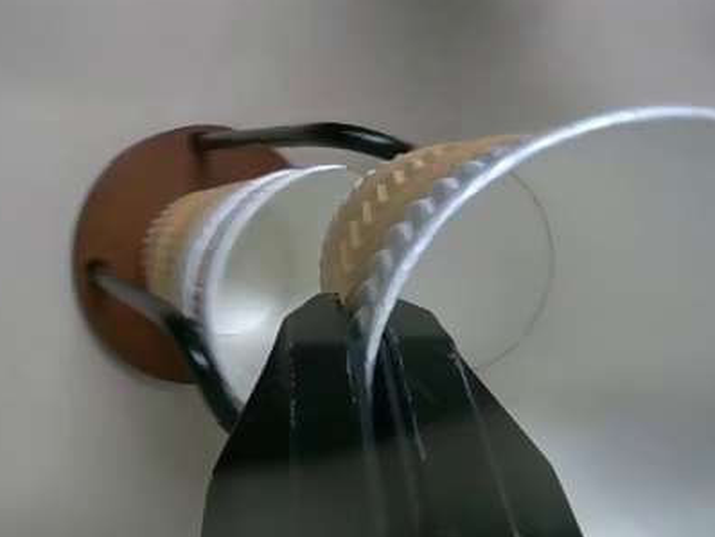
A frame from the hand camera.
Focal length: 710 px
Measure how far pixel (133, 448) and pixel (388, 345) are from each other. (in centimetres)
About 23.8 cm
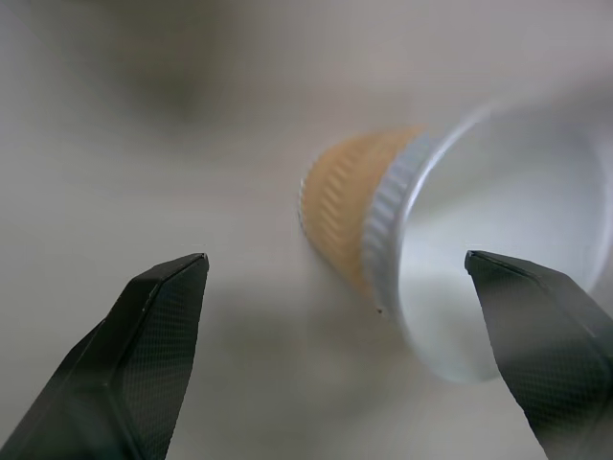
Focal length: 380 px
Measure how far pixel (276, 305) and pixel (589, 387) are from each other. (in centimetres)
About 12.6 cm
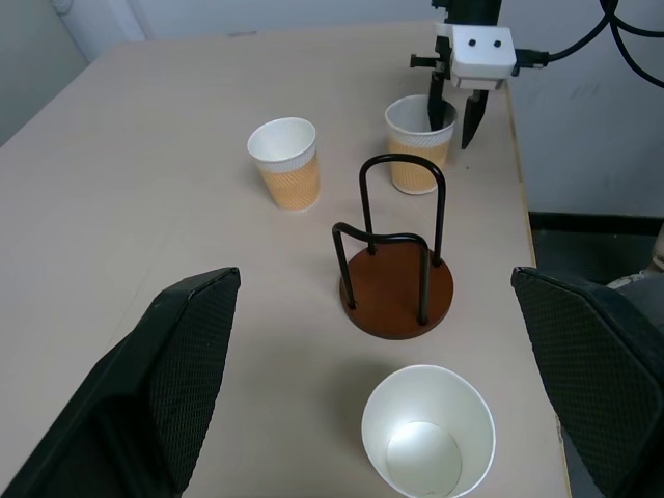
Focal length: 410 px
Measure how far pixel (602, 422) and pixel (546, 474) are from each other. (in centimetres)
About 26.7 cm
